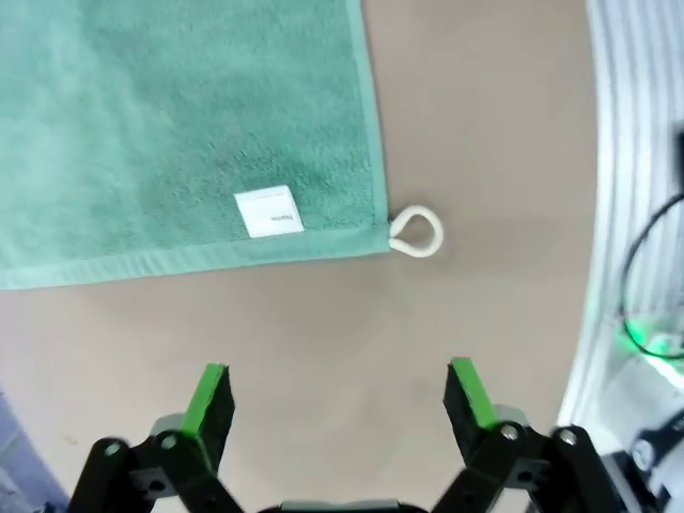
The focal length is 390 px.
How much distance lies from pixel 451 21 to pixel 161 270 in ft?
0.767

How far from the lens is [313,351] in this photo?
9.96 inches

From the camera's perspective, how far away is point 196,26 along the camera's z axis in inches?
7.22

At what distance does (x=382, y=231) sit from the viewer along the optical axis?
0.220 m

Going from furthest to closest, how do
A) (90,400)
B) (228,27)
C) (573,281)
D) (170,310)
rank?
(90,400) > (170,310) > (573,281) > (228,27)

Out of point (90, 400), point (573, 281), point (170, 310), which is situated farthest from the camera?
point (90, 400)

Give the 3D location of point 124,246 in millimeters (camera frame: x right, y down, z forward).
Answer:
(-146, -13, 237)

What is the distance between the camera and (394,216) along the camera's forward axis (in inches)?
8.55

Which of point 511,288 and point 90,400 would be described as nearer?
point 511,288

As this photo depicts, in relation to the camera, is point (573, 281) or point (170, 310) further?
point (170, 310)

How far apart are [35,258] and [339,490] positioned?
326mm

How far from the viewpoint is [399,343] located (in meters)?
0.246

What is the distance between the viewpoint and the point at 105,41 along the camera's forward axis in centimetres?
18.7

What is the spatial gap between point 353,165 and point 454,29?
0.096m

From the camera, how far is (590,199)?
0.663ft

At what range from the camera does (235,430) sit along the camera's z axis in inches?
11.31

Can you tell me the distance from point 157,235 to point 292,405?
15.3 cm

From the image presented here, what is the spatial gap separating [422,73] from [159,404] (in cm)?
30.9

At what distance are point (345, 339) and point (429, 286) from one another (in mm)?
63

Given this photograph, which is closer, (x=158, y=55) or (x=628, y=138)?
(x=158, y=55)

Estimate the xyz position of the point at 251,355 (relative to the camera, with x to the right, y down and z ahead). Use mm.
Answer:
(-60, 61, 258)

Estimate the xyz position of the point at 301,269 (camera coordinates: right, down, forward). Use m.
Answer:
(-0.022, 0.002, 0.233)

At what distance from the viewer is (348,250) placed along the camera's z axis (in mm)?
226
